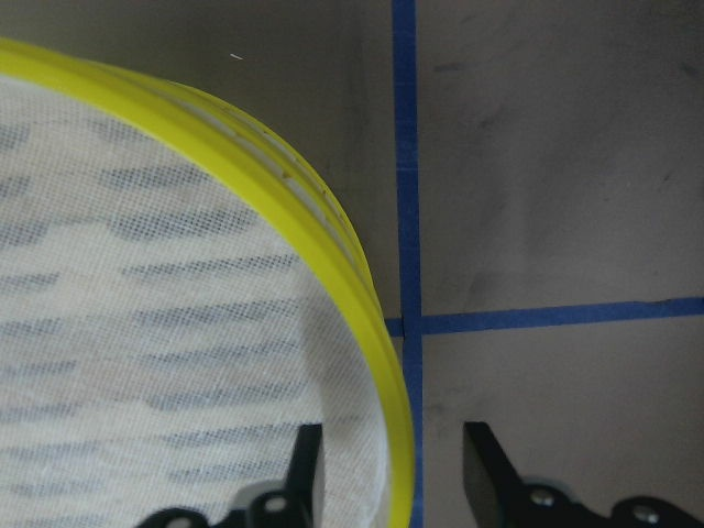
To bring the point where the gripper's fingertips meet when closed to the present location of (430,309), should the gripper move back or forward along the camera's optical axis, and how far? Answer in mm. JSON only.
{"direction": "forward", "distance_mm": 91}

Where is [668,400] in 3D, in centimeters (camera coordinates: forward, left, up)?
(27.3, -16.7, -7.6)

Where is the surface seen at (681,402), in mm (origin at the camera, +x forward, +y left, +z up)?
(274, -175, -77)

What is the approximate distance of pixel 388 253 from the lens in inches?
9.49

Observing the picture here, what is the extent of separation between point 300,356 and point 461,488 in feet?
0.569

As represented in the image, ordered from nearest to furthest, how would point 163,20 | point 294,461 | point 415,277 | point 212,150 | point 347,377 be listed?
point 212,150, point 294,461, point 347,377, point 163,20, point 415,277

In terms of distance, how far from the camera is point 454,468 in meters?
0.275

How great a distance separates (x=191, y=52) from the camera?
21.2 cm

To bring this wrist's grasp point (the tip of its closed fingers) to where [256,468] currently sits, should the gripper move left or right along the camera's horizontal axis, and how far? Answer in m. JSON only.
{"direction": "left", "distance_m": 0.044}

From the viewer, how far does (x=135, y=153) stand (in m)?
0.136

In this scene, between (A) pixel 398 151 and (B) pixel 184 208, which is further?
(A) pixel 398 151

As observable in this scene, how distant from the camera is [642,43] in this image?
0.734 feet

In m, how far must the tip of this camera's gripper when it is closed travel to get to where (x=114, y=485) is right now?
0.091

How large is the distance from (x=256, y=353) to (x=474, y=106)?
0.146 m

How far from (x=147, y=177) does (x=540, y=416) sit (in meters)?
0.229

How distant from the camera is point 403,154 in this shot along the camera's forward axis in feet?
0.753

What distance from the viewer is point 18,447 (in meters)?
0.160

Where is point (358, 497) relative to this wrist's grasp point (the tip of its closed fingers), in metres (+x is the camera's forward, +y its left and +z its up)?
(0.004, 0.011, -0.016)

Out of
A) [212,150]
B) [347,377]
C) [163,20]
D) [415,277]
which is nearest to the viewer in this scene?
[212,150]

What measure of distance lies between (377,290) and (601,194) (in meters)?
0.115

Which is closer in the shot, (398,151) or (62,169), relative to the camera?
(62,169)

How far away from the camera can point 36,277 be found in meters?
0.147

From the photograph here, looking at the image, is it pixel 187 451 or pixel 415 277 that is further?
pixel 415 277

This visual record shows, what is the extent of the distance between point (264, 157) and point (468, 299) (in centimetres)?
15.8

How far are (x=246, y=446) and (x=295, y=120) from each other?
135 millimetres

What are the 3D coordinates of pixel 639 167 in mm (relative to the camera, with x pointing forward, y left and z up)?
(238, -132, 44)

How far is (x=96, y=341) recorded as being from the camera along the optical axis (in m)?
0.153
